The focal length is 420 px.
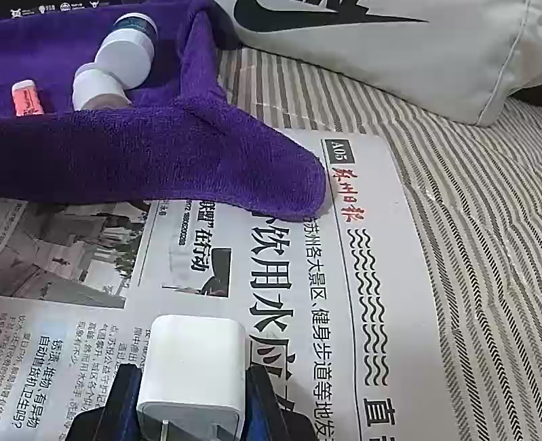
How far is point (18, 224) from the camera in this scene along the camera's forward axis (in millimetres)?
161

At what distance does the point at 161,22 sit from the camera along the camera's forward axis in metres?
0.306

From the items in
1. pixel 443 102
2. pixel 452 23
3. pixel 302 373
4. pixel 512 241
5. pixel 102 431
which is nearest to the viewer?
pixel 102 431

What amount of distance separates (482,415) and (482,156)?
189mm

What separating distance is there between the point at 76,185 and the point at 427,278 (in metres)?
0.154

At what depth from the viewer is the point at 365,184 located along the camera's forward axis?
0.195 meters

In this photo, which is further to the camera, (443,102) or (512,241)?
(443,102)

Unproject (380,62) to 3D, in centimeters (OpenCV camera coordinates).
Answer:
(8.4, -11.7, 28.7)

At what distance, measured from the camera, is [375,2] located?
261 millimetres

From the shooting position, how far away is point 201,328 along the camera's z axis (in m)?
0.108

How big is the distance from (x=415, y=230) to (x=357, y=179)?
0.037 meters

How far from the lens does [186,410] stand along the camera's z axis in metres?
0.091

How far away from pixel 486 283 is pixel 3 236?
0.216 meters

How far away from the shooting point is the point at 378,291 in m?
0.154

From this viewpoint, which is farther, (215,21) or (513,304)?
(215,21)

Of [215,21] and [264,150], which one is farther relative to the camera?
[215,21]

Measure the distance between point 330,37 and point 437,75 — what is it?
3.25 inches

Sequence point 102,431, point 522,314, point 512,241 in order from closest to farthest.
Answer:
point 102,431, point 522,314, point 512,241

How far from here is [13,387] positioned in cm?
10.5

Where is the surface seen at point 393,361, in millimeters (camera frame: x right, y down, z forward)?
(44, 46, 134)

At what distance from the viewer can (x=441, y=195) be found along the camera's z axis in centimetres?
21.4

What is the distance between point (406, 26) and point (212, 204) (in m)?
0.198

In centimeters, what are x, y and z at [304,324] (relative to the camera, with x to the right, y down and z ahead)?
(1.2, 3.5, 14.0)
